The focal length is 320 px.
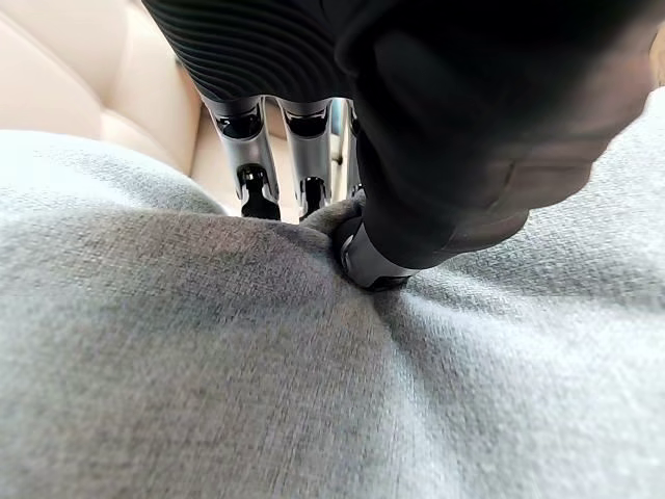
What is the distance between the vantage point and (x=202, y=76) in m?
0.091

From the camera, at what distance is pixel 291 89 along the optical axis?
90 mm

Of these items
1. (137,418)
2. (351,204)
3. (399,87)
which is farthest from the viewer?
(351,204)

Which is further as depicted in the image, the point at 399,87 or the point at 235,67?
the point at 235,67

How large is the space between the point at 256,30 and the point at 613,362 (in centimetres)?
12.1

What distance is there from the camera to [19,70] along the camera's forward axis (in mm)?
404

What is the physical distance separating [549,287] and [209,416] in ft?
0.304

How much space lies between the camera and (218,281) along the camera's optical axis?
8.1cm

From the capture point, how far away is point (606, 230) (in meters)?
0.085

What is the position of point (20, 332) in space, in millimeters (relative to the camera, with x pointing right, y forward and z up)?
(-79, 79, -16)

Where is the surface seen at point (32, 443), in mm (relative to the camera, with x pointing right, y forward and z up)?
(-67, 69, -38)

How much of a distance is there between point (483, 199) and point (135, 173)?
115 millimetres

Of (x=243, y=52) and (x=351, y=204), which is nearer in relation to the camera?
(x=243, y=52)

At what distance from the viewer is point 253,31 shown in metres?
0.071

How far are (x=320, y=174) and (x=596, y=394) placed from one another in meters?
0.132

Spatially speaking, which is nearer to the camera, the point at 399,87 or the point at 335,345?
the point at 399,87

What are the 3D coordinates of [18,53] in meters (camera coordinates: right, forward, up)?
(-0.409, 0.402, 0.273)

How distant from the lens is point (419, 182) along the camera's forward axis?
0.212 feet

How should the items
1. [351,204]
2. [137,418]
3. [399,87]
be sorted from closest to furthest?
[399,87] → [137,418] → [351,204]

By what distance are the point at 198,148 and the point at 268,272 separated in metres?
0.809

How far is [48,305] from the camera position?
0.272 ft

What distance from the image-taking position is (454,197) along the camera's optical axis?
63mm

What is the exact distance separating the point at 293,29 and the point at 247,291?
0.059 metres
